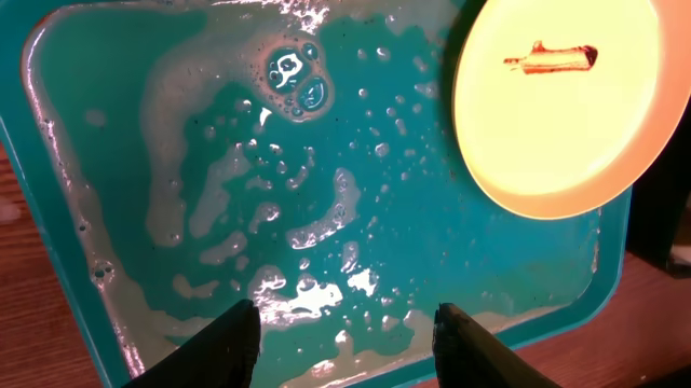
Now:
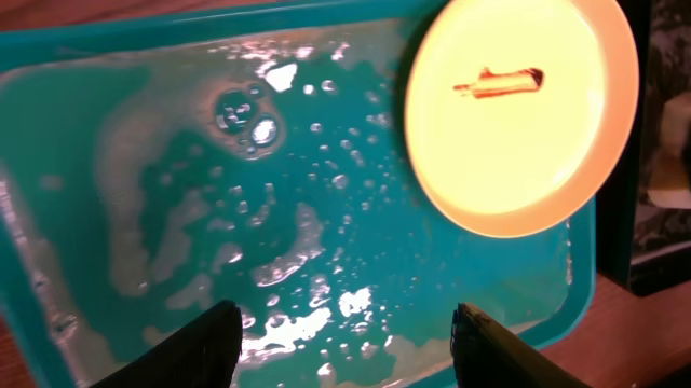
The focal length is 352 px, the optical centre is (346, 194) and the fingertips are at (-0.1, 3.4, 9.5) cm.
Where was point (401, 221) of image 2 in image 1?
[437, 194]
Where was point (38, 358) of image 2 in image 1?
[78, 302]
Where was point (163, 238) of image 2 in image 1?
[202, 192]
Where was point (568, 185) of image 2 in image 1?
[607, 172]
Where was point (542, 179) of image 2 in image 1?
[581, 163]
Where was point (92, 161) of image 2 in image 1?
[139, 105]
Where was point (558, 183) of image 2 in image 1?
[597, 169]
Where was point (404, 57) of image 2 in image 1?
[455, 25]
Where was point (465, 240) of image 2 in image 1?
[497, 218]
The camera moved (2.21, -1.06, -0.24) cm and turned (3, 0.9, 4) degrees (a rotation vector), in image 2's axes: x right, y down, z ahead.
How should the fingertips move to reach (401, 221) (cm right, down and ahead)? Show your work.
In image 1: (437, 194)
Lens distortion: small
Corrected for the turn = (437, 194) rotated by (-3, -0.9, -4) degrees = (432, 206)
Shift in x = 432 - 401 = 31 px
Pixels from centre = 432 - 346 = 86 px
Depth = (focal length × move right - pixels from centre × move ahead) / shift = (352 × 2.21 - 86 × (-0.24)) / 31 = (777.92 - (-20.64)) / 31 = 798.56 / 31 = 25.8 cm
Right of the camera = (x - centre x) × depth / focal length = (401 - 346) × 25.8 / 352 = 4.0 cm
Down from the camera = (y - centre y) × depth / focal length = (221 - 194) × 25.8 / 352 = 2.0 cm
Offset = (right, down, depth) - fingertips = (4.0, 2.0, 25.8) - (-0.1, 3.4, 9.5) = (4.1, -1.4, 16.3) cm
Would closing now pinch that exact spot? no
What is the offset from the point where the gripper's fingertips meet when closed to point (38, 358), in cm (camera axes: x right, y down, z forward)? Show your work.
In image 1: (78, 302)
Lens distortion: small
Corrected for the turn = (78, 302) rotated by (-3, -0.9, -4) degrees = (73, 343)
Shift in x = 73 - 38 = 35 px
Pixels from centre = 73 - 346 = -273 px
Depth = (focal length × move right - pixels from centre × move ahead) / shift = (352 × 2.21 - (-273) × (-0.24)) / 35 = (777.92 - 65.52) / 35 = 712.4 / 35 = 20.4 cm
Right of the camera ≈ -18.1 cm
Down from the camera ≈ 9.6 cm
Offset = (right, down, depth) - fingertips = (-18.1, 9.6, 20.4) - (-0.1, 3.4, 9.5) = (-18.0, 6.2, 10.9) cm
Would closing now pinch that exact spot? no
